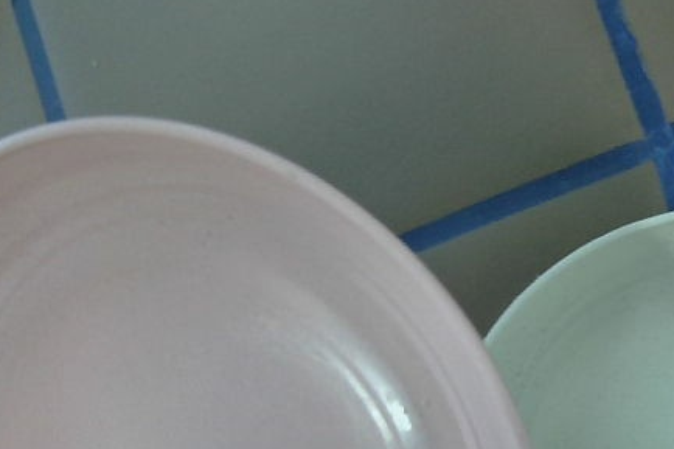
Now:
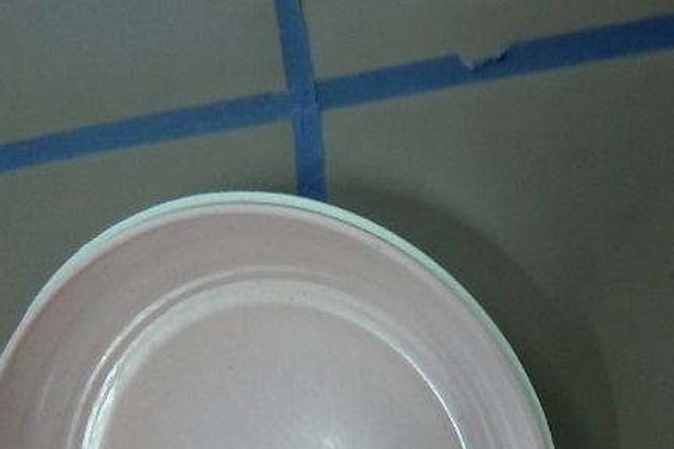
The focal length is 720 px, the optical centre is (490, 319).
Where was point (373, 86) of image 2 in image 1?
out of view
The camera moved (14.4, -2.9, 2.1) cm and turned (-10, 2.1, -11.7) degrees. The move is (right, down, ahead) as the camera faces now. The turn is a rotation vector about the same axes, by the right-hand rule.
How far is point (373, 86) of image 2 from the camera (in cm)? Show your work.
Match in image 1: out of view, so can't triangulate
Depth ≈ 25.2 cm
